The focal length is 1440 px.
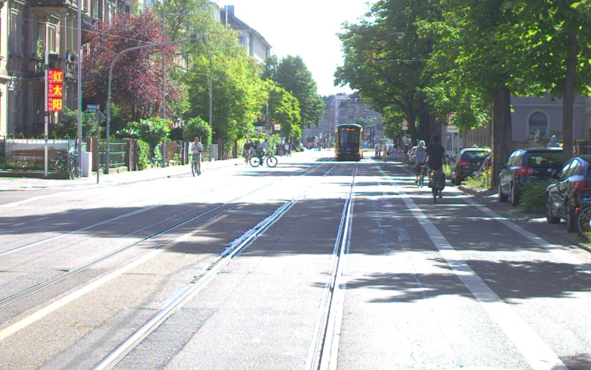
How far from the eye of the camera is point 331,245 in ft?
68.9

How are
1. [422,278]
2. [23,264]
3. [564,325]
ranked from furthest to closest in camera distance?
[23,264] > [422,278] > [564,325]

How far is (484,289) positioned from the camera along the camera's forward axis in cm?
1548

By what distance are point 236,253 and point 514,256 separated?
399cm

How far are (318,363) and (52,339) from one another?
87.4 inches

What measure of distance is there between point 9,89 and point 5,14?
3491 millimetres

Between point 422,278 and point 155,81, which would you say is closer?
point 422,278

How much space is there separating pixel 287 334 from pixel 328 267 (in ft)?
20.2

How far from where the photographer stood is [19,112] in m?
70.4

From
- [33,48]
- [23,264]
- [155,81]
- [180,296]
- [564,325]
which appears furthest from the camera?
[155,81]

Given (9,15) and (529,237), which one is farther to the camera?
(9,15)

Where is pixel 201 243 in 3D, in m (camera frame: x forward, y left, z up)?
(21.14, 1.37, -0.85)

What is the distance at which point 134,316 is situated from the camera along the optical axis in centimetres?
1254

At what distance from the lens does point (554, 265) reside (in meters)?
19.2

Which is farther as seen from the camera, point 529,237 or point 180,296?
point 529,237

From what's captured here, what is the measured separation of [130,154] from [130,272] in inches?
2029

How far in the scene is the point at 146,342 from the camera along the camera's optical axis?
35.8 ft

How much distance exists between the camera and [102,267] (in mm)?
17342

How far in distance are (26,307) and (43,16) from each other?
6322 cm

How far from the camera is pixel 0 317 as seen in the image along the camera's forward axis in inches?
494

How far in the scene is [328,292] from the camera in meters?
14.7

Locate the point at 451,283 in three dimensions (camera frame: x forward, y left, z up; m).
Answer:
(15.93, -1.72, -1.08)

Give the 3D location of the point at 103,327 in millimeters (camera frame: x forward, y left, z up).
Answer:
(11844, 1571, -1156)
